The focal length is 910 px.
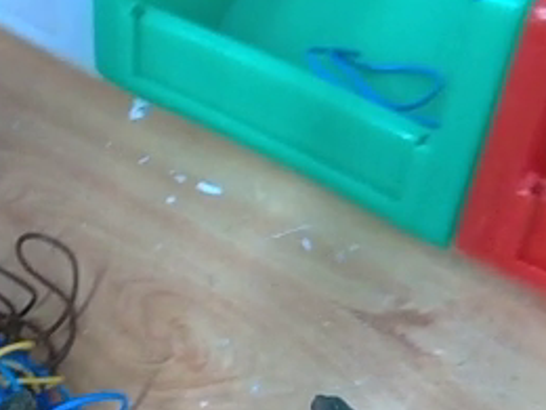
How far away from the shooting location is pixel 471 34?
202 mm

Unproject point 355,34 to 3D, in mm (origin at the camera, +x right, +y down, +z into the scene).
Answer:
(25, -52, 290)

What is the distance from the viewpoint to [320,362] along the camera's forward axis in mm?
260

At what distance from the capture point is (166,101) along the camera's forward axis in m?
0.264

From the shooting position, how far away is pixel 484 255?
22.5 cm

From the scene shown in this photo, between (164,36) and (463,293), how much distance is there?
0.110m

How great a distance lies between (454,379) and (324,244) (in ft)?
0.181

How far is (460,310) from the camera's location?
0.254m

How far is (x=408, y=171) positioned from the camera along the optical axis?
0.227 metres

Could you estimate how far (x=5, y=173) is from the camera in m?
0.315

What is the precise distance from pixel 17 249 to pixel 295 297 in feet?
0.329

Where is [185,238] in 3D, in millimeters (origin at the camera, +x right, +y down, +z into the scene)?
(-28, 11, 286)

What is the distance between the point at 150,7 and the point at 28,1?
4.9 centimetres

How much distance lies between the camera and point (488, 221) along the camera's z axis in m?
0.219

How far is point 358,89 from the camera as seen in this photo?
0.282 metres

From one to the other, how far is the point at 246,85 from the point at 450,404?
0.103 m

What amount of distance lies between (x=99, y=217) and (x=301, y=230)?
0.228 feet

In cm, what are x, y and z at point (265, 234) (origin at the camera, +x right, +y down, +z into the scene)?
(-0.3, 1.0, 27.9)
